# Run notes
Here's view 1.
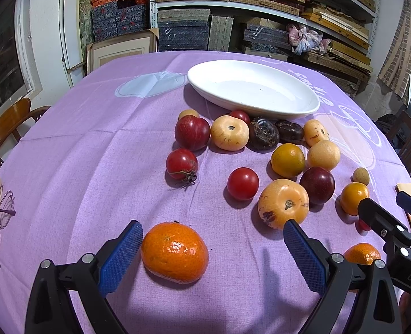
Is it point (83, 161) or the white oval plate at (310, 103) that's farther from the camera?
The white oval plate at (310, 103) is deeper.
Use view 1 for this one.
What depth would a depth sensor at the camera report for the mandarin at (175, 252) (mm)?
Maybe 94 mm.
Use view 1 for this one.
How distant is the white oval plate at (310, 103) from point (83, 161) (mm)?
Just about 393 mm.
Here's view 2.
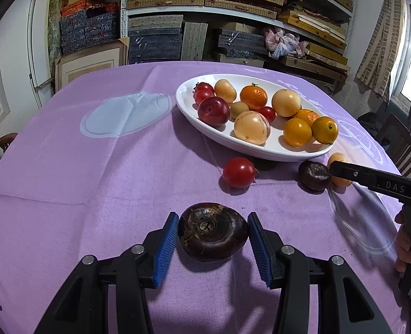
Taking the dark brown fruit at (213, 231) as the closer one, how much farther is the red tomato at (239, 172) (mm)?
52 mm, approximately.
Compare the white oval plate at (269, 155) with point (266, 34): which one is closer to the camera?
The white oval plate at (269, 155), I think.
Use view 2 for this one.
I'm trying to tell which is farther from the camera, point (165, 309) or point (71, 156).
Point (71, 156) is farther.
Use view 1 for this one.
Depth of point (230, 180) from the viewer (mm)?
About 156 mm from the camera.
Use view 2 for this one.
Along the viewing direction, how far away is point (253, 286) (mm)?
About 108 mm from the camera.
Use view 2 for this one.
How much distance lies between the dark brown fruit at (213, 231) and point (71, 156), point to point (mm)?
Just about 212 mm.
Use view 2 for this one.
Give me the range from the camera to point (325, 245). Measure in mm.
Roughly 131 mm from the viewpoint.
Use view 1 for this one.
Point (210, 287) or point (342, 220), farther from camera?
My answer is point (342, 220).
